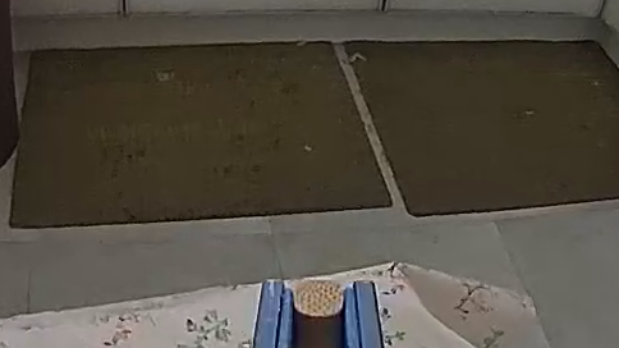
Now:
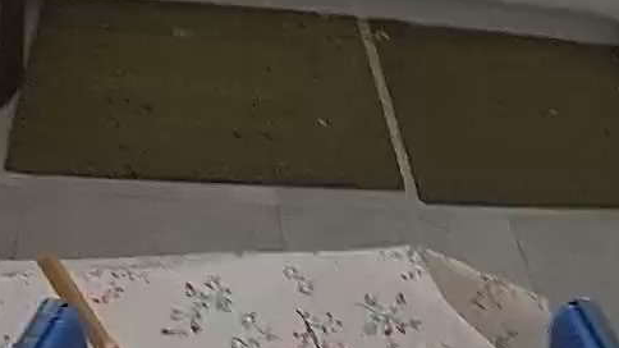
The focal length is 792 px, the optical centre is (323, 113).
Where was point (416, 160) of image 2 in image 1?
[401, 176]
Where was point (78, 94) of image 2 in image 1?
[73, 146]
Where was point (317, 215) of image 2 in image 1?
[311, 239]
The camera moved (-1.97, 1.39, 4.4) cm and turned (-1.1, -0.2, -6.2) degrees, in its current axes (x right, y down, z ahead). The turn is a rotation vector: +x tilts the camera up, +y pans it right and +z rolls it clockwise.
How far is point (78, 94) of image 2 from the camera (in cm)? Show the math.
Same point in image 1: (73, 146)
Lens distortion: too large to triangulate
Depth by eye ≈ 101.5 cm
